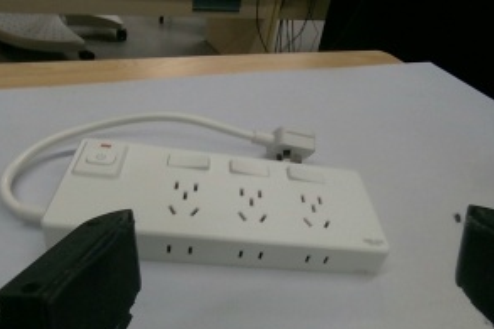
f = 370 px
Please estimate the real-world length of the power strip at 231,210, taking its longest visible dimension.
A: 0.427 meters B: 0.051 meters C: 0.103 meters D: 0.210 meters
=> D: 0.210 meters
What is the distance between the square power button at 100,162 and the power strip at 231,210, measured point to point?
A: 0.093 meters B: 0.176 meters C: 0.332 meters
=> A: 0.093 meters
